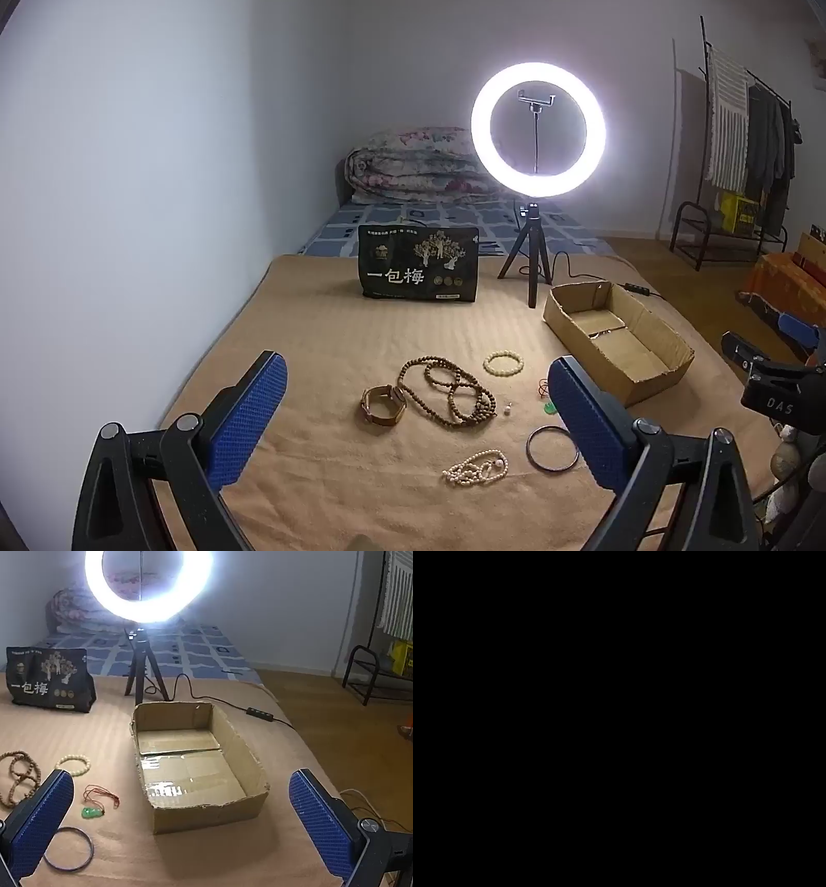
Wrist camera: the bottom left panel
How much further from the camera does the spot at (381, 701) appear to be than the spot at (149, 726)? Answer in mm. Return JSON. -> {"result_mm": 1251}
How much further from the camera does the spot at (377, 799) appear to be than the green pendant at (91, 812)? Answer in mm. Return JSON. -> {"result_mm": 524}
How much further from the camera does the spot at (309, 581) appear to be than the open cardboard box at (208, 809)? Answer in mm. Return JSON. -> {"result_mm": 1354}
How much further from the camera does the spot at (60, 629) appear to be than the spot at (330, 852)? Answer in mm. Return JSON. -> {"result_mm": 1068}
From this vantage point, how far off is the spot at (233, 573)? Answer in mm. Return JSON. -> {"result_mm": 1582}
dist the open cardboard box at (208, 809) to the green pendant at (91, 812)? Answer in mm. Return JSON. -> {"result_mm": 169}
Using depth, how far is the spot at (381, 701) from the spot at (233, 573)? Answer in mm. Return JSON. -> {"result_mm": 1548}
